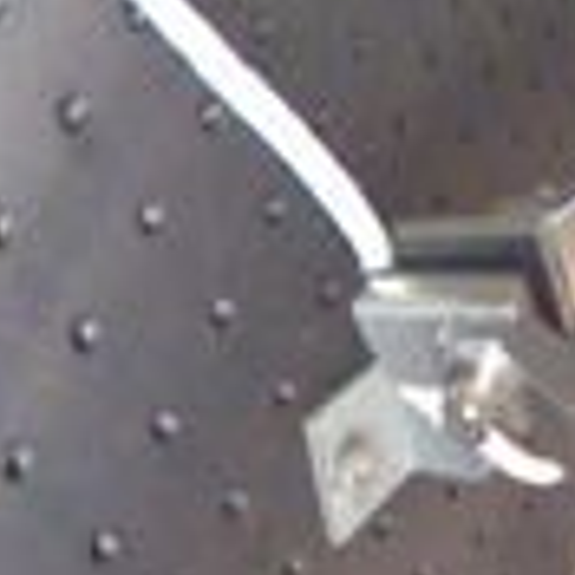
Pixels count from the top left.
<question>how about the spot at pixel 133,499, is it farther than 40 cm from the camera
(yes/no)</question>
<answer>no</answer>
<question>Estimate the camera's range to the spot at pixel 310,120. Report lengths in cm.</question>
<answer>approximately 19 cm</answer>
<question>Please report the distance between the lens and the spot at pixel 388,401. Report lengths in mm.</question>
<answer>approximately 195 mm</answer>
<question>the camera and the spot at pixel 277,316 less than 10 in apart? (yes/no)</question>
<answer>yes</answer>
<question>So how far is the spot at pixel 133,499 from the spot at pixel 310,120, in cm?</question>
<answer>approximately 9 cm</answer>
